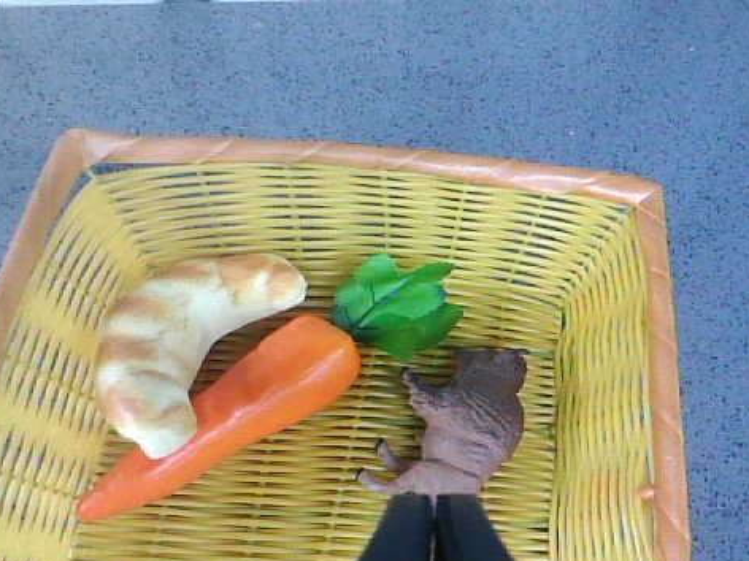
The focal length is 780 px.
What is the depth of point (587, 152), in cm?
45.9
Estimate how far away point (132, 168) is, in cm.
37.3
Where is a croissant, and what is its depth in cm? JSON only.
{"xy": [157, 333], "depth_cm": 33.9}
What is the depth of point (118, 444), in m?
0.36
